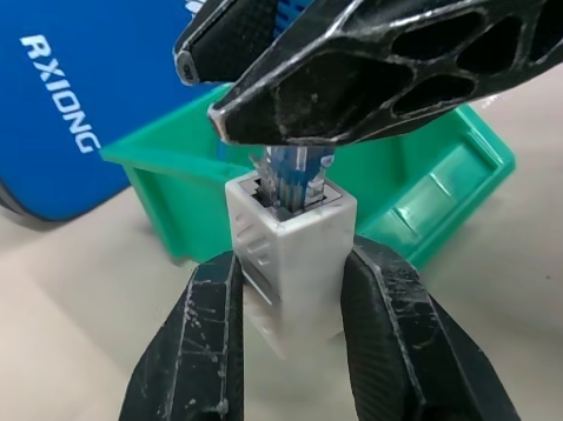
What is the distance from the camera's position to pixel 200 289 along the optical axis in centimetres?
7.6

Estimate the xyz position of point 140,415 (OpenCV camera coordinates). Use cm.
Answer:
(-1.7, 2.5, 5.4)

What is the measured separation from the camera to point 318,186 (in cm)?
8.0

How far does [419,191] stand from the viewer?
19.0 centimetres

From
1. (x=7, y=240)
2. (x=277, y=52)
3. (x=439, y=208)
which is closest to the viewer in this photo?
(x=277, y=52)

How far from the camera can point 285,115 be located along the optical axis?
0.207ft

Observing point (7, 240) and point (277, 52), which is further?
point (7, 240)

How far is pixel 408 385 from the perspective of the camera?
0.192ft

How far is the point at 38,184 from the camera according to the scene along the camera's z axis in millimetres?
352

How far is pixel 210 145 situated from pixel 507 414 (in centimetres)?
24.9

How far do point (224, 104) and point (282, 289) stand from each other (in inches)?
1.54

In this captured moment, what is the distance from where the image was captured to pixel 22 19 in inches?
12.73

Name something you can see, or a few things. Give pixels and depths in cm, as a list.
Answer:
- white coupler [292,254]: 8.2 cm

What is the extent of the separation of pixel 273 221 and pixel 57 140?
0.33m

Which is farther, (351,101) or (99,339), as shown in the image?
(99,339)

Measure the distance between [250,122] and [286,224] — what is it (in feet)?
0.08

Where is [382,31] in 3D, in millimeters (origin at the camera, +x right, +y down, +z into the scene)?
(12, -22, 58)

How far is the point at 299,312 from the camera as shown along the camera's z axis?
3.58 inches
